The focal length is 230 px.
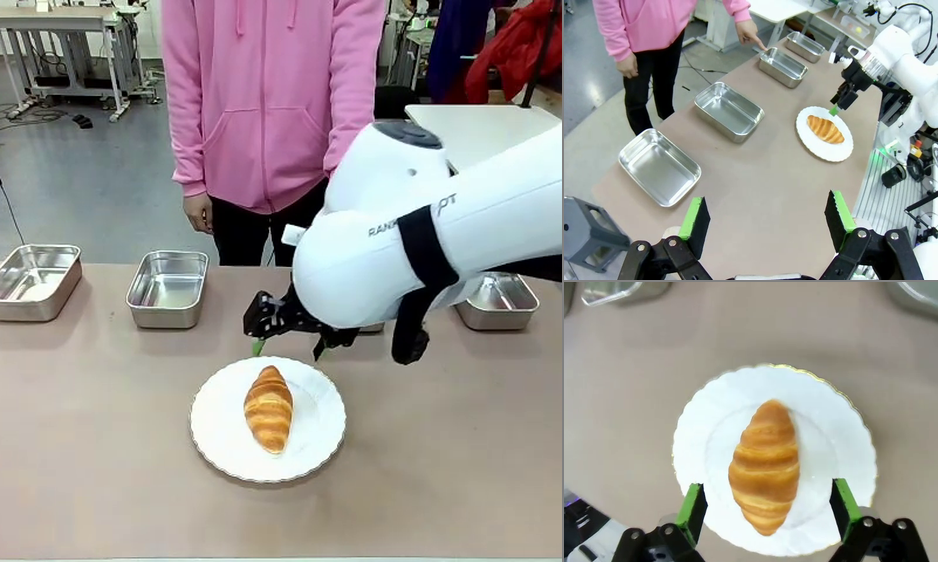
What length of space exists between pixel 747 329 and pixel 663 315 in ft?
0.36

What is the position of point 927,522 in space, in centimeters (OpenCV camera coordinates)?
(20.1, 11.5, 18.7)

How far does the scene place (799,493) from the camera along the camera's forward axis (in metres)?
0.22

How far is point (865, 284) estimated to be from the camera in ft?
0.54

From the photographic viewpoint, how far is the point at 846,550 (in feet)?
0.24

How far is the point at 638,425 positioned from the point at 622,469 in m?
0.09

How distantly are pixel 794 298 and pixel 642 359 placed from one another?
19.2 centimetres

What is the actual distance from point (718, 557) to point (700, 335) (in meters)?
0.30

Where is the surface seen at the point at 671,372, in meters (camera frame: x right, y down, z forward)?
(-0.090, -0.057, 0.247)

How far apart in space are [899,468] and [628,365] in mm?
339

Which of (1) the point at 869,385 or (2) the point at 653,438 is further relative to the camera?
(2) the point at 653,438

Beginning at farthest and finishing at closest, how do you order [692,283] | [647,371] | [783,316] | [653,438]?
[653,438]
[647,371]
[692,283]
[783,316]

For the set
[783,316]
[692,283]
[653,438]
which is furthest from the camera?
[653,438]

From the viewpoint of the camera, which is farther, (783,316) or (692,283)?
(692,283)

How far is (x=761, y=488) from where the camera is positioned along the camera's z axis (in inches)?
7.52

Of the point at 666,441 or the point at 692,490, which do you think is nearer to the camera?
the point at 692,490

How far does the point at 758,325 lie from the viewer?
0.20 m

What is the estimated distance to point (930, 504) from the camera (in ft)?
0.60

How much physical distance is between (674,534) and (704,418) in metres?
0.15

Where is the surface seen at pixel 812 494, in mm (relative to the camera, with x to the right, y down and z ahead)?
(61, 72, 216)

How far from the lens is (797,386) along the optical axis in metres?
0.19

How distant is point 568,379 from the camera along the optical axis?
329 millimetres

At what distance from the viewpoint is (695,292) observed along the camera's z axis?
0.22 metres
